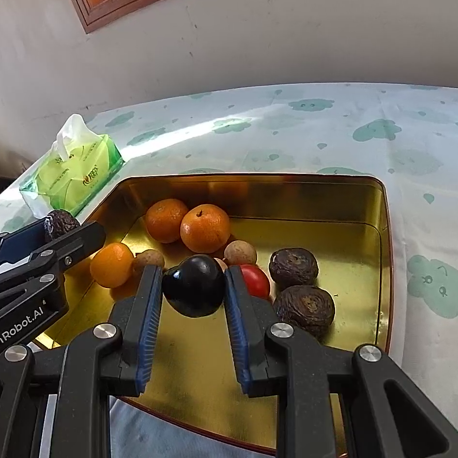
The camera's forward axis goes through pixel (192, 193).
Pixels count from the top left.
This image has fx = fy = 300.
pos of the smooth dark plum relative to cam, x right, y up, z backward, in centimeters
(0.1, -3.4, -11.1)

